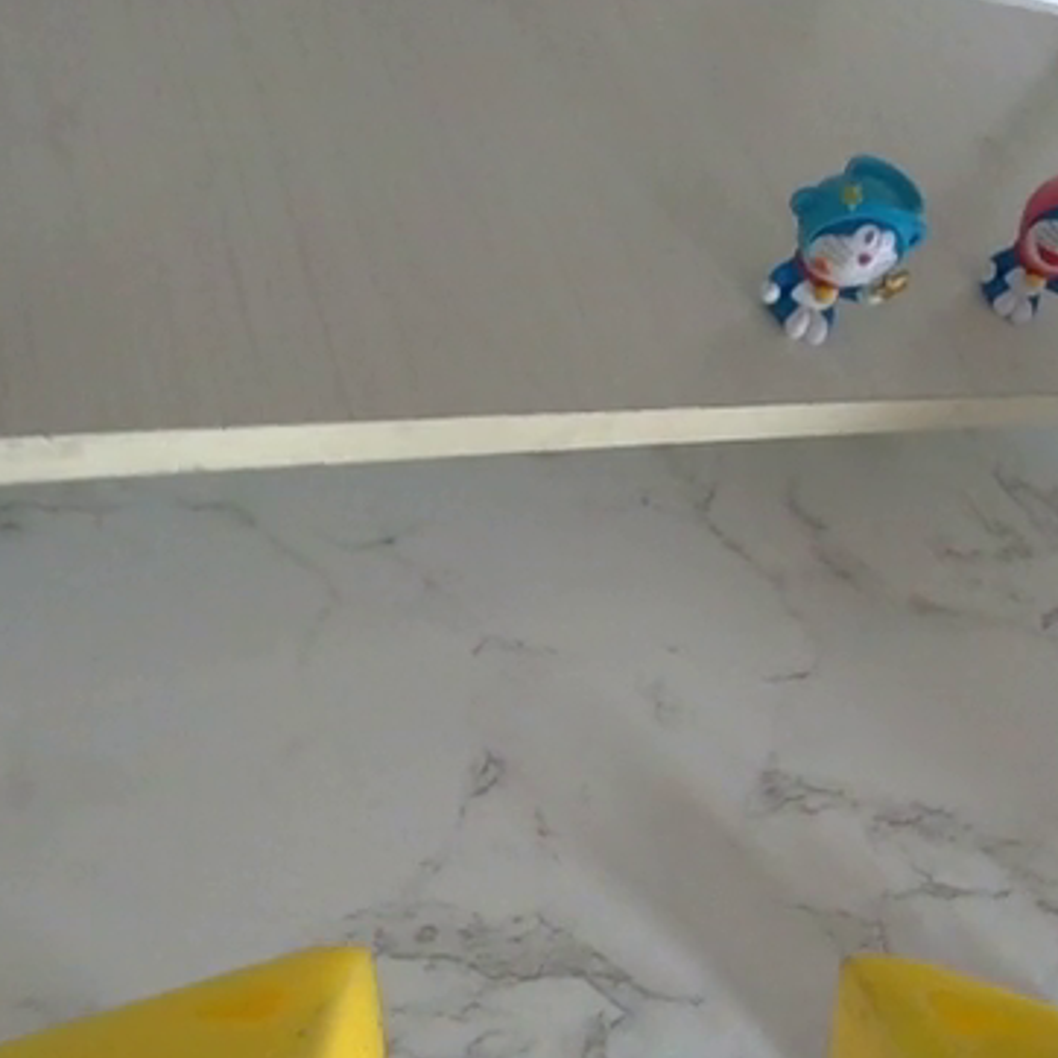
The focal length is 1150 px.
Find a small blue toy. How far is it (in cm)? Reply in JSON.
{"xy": [860, 214], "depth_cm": 28.6}
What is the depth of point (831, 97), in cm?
38.3
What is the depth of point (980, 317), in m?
0.358
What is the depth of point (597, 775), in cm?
30.6
